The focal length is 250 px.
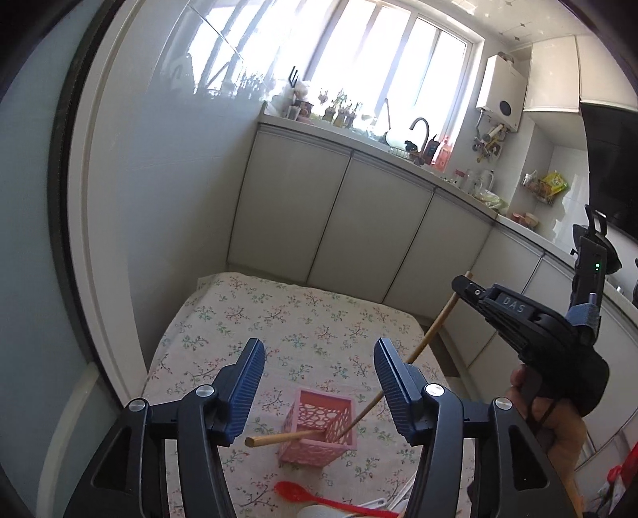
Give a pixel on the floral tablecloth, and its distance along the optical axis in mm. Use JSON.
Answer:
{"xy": [304, 319], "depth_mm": 568}

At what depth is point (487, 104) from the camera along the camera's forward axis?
40.24 inches

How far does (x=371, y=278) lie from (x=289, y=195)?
1.795 ft

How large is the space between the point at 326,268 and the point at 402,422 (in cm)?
107.7

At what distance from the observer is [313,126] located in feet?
2.762

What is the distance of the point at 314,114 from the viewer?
130.1 cm

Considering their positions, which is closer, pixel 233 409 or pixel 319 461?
pixel 233 409

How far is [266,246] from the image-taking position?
1096 mm

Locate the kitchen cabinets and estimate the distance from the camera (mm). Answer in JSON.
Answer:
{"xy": [359, 223], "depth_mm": 1045}

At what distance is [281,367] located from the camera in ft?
1.409

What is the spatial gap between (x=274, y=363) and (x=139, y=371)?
0.795 feet

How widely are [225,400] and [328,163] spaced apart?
0.997 metres

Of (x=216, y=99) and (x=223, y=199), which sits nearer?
(x=216, y=99)

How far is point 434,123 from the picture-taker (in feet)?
4.463

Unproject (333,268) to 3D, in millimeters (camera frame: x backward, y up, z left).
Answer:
(-1151, 52, -59)

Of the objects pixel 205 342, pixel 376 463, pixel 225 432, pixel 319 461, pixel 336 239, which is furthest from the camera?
pixel 336 239

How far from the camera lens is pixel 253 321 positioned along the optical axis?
0.506 metres

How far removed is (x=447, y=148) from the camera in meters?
1.370

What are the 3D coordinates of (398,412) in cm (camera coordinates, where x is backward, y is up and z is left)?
(-8.2, -5.1, -3.0)
